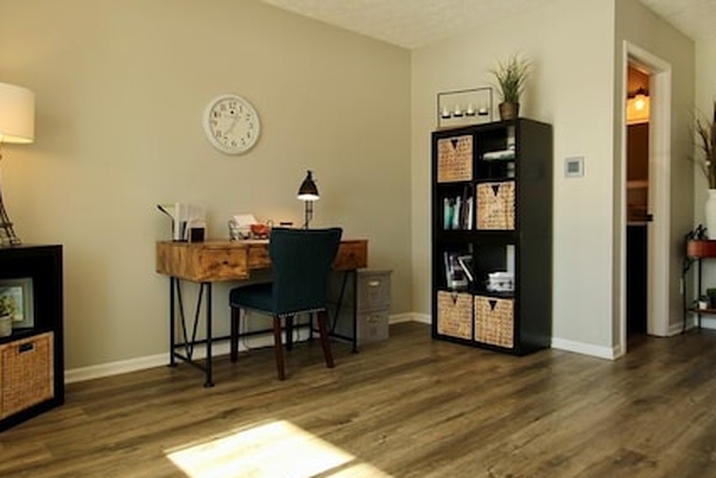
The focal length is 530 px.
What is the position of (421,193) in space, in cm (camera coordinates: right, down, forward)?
(60, -43, 486)

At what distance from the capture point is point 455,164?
4028 millimetres

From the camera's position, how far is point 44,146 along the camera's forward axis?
9.95 ft

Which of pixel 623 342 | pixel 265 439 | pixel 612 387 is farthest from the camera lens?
pixel 623 342

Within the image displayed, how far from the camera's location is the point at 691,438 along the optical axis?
222 centimetres

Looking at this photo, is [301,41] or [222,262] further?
[301,41]

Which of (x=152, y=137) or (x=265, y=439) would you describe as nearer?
(x=265, y=439)

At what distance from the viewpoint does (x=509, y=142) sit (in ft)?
12.7

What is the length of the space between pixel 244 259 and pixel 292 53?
71.3 inches

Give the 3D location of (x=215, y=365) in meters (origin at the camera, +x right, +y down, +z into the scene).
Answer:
(-0.91, 0.82, 3.51)

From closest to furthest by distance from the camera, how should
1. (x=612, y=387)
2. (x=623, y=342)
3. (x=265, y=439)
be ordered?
(x=265, y=439) < (x=612, y=387) < (x=623, y=342)

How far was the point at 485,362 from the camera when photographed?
347 cm

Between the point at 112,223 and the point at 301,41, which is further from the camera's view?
the point at 301,41

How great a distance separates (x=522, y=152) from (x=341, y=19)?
1.83 meters

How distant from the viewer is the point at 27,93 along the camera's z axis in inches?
105

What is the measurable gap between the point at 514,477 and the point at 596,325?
1.98 metres

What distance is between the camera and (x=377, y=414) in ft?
8.48

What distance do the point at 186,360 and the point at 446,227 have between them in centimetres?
212

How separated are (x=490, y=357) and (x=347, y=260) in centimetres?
120

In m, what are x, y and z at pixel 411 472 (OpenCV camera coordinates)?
(0.21, 0.87, 1.99)

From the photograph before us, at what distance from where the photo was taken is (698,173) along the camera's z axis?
449 cm

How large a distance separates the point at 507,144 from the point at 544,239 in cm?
78

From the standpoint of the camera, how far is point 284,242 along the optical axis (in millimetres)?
3081
